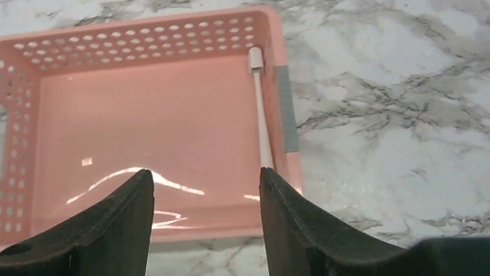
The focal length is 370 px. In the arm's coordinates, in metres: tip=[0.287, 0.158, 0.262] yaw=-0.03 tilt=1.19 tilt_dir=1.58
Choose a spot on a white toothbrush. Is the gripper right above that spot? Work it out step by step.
White toothbrush: at (257, 64)
Spot straight below the gripper: (241, 223)
Gap right in the picture: about 0.024 m
Gap up in the picture: about 0.165 m
Picture right, in the arm's axes = (cos(yaw), sin(yaw)) = (cos(-0.03), sin(-0.03)) = (1.000, -0.030)
Picture up, in the arm's axes = (-sin(yaw), cos(yaw)) = (0.030, 1.000)
Move = gap right * picture right + gap up * picture up = 0.024 * (1.000, -0.030) + 0.165 * (0.030, 1.000) = (0.029, 0.164) m
New position = tip + move = (0.287, 0.158) + (0.029, 0.164) = (0.316, 0.322) m
Distance to move = sqrt(0.029^2 + 0.164^2) = 0.167 m
Lined up (within 0.02 m)? 0.167 >= 0.02, so no
